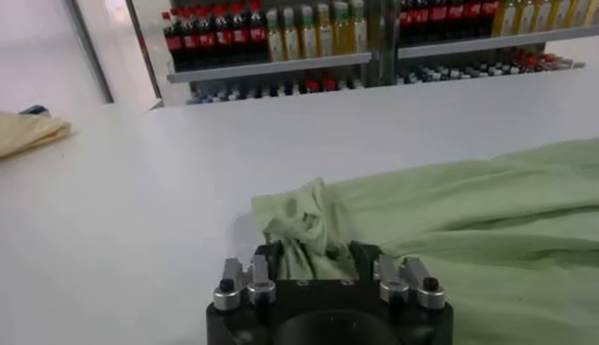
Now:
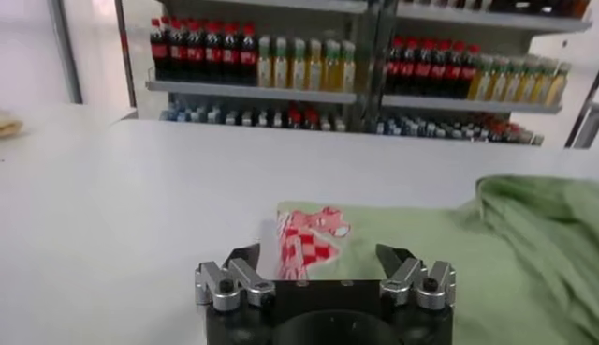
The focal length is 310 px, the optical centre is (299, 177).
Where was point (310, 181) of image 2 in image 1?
[322, 136]
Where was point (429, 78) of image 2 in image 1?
[446, 20]
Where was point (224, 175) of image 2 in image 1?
[244, 143]
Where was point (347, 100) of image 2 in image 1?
[363, 60]
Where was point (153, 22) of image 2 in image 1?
[164, 15]
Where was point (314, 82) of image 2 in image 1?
[327, 47]
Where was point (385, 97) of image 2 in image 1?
[401, 50]
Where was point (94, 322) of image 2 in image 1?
[153, 261]
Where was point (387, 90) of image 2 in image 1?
[402, 42]
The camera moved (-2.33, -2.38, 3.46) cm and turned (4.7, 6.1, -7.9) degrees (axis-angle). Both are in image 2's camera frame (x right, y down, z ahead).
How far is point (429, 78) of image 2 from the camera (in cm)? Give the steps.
In image 1: (446, 20)
Lens distortion: small
Corrected for the turn = (446, 20) rotated by (-4.7, -6.1, 7.9) degrees = (420, 74)
Disparity in x = 420 - 429 = -9 px, too small to triangulate
Depth by eye: about 138.3 cm
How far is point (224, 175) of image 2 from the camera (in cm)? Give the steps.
In image 1: (244, 143)
Lens distortion: small
Corrected for the turn = (244, 143) rotated by (-4.7, -6.1, 7.9) degrees = (213, 158)
Disparity in y = 158 - 175 = -17 px
Pixels from centre = 158 - 177 = -19 px
Depth = (focal length * move down - pixels from centre * move ahead) / disparity = (310 * (-2.38) - (-19) * 3.46) / (-17) = (-737.8 - (-65.74)) / (-17) = -672.06 / (-17) = 39.5 cm
